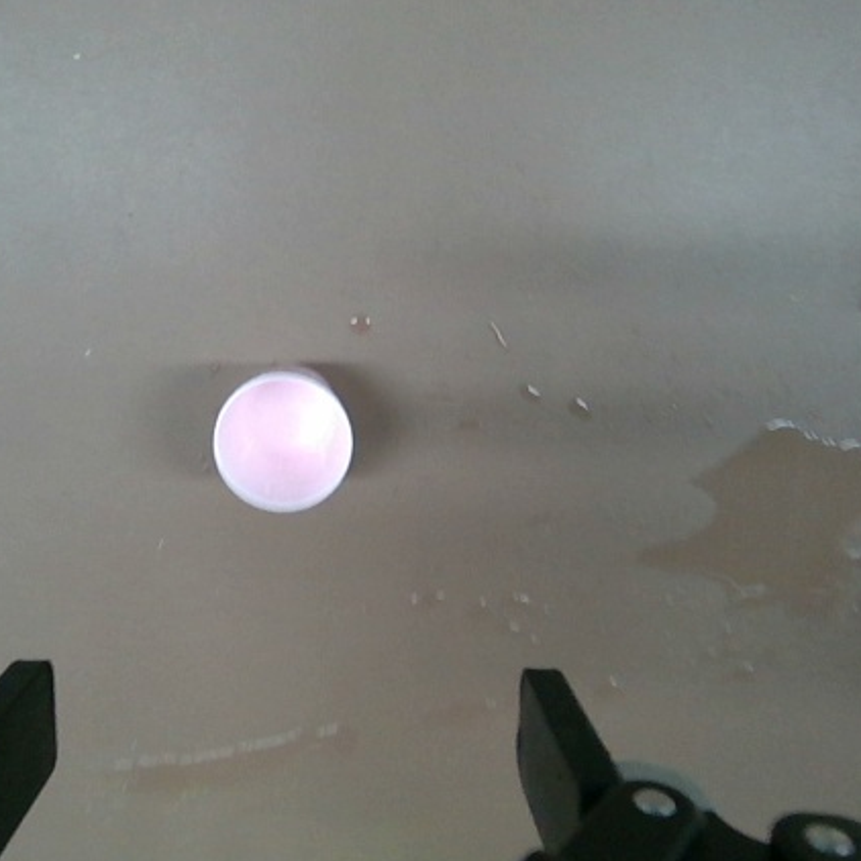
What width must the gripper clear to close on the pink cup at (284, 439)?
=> 76 mm
